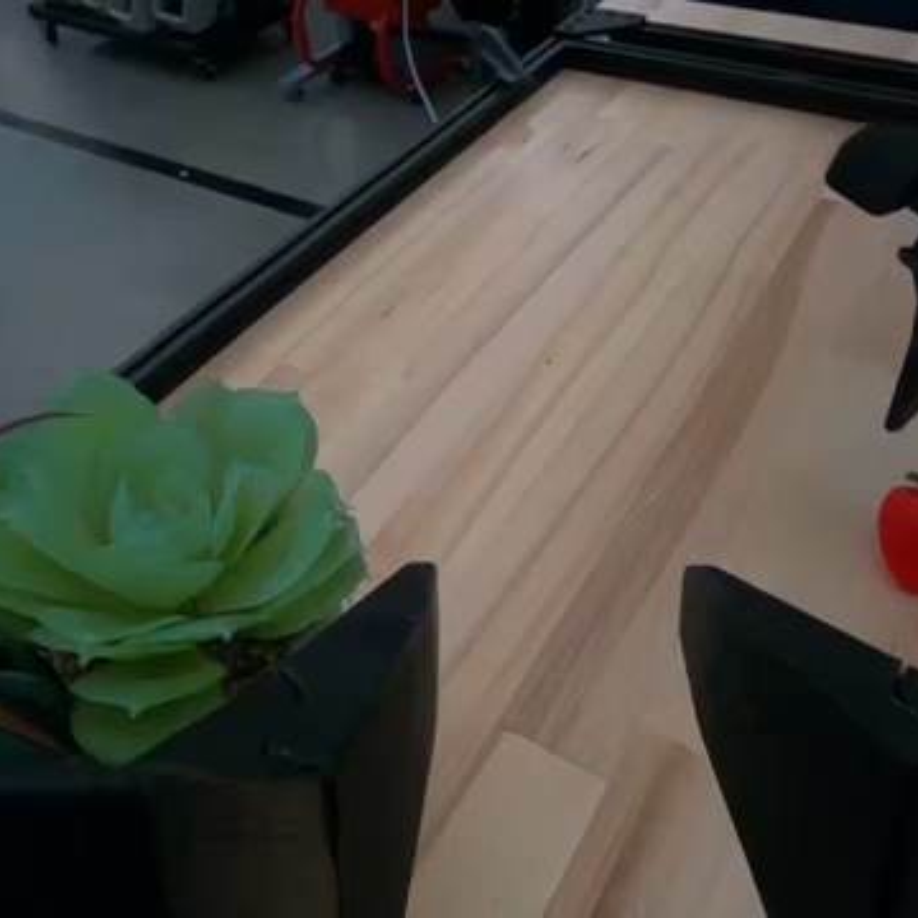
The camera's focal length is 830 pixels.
Which direction, left or right, aligns the end effector with the plant located at (126, 552)? Left.
What depth does the camera see the plant located at (126, 552) at? Approx. 171 millimeters.
